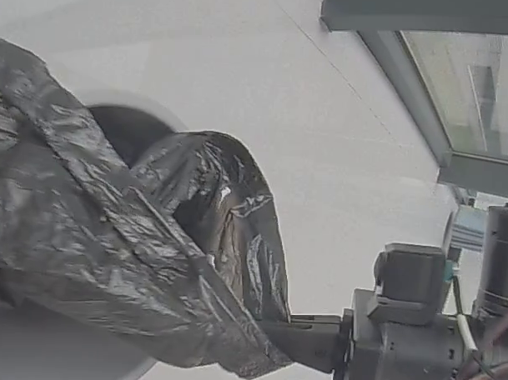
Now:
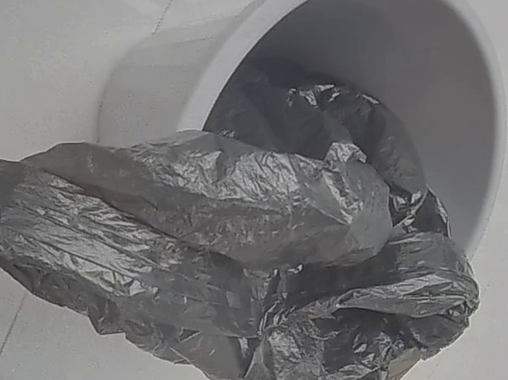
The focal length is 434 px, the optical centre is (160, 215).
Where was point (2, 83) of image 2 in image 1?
out of view
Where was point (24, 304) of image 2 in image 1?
out of view
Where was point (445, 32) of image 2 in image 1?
[139, 107]
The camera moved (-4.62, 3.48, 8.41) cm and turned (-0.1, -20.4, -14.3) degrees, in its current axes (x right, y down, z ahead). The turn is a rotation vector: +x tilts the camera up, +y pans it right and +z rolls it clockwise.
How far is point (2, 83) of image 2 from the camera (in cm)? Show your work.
In image 1: out of view, so can't triangulate
Depth by eye ≈ 33.9 cm
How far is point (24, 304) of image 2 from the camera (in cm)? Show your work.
In image 1: out of view, so can't triangulate
Depth by eye ≈ 41.5 cm
